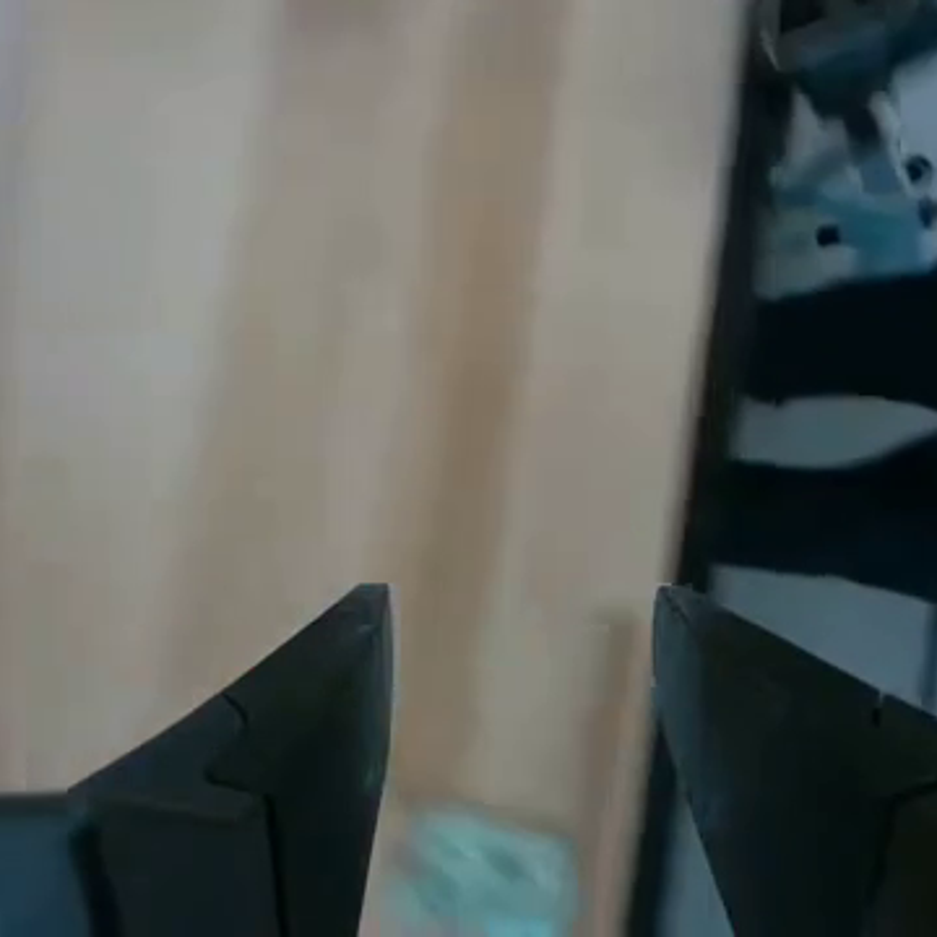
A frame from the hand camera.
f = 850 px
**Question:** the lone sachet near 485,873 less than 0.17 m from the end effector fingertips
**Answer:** Yes.

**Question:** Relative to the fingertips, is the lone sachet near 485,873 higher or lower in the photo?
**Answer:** Lower.

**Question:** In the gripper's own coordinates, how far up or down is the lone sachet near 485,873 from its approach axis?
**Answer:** 0.111 m down.

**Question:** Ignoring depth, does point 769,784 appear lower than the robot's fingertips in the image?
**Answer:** Yes.

